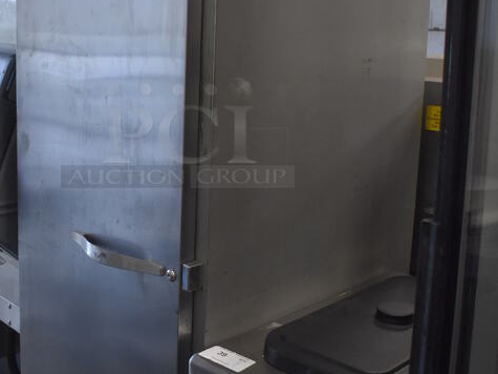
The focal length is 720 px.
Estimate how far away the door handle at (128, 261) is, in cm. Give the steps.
Opposite edges: (73, 239), (175, 282)
Physical size ≈ 24.7 cm
Size in pixels = √((175 - 73)² + (282 - 239)²) = 111 px
Distance = focal length × physical size / size in pixels = 720 × 24.7 / 111 = 160.2 cm
